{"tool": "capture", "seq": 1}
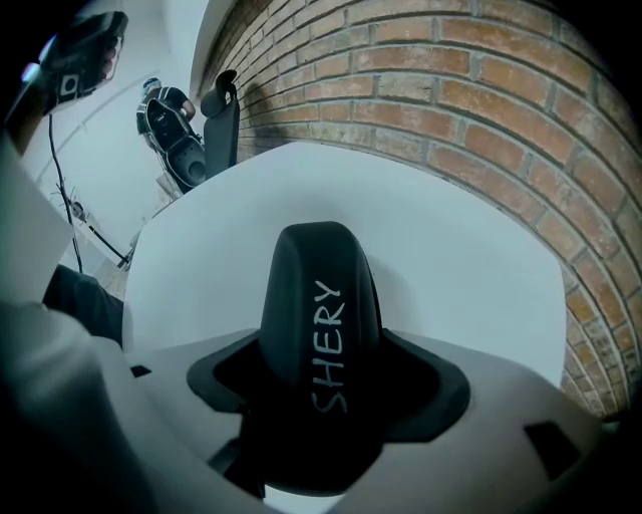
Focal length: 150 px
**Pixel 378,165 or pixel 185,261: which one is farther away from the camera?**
pixel 378,165

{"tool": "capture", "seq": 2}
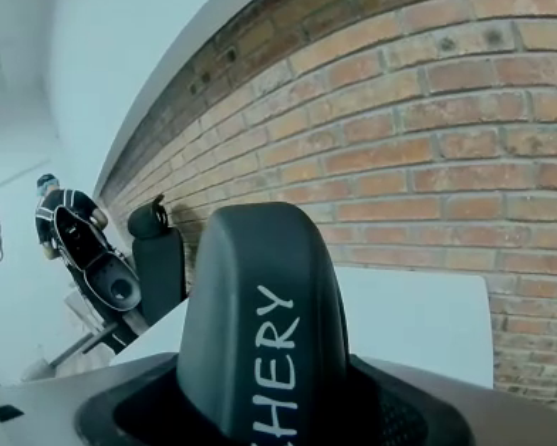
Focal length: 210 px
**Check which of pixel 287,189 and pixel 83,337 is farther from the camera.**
pixel 83,337

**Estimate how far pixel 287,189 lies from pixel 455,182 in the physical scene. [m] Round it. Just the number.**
0.39

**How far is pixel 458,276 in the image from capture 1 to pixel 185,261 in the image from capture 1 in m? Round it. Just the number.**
0.36

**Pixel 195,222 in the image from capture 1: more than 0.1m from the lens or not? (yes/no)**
yes

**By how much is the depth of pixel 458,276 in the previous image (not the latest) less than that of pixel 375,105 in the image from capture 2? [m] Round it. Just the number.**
0.26

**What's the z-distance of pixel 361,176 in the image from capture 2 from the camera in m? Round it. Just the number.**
0.46

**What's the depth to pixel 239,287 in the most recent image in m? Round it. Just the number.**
0.09

